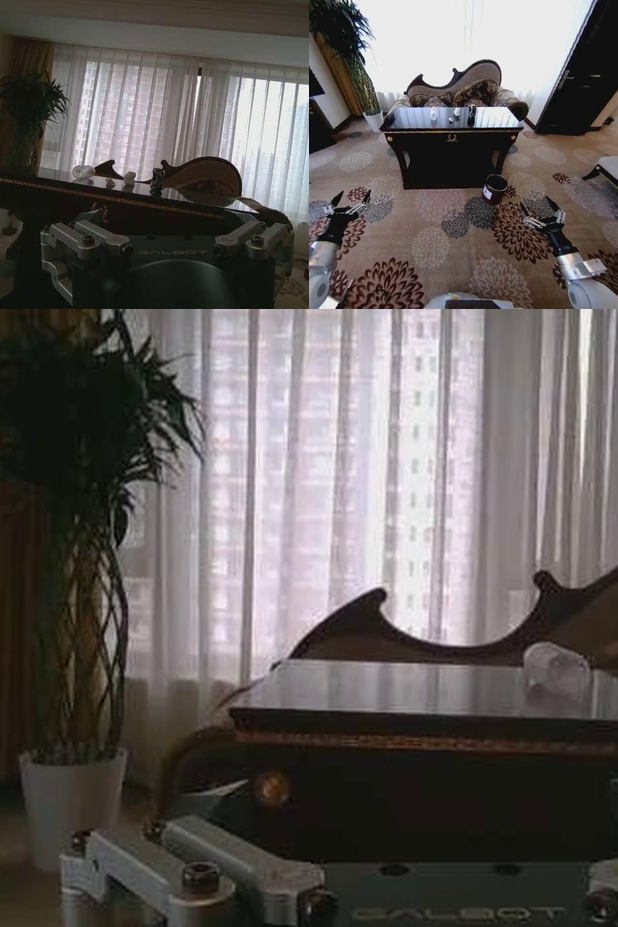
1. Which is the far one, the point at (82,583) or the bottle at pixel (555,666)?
point at (82,583)
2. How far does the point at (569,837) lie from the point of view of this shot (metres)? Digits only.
0.93
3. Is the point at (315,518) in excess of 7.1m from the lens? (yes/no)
No.
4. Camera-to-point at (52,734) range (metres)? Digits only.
2.64
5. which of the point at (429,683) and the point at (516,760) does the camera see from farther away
point at (429,683)
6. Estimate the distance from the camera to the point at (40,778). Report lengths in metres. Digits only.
2.45
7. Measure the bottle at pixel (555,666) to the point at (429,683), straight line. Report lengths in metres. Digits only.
0.19
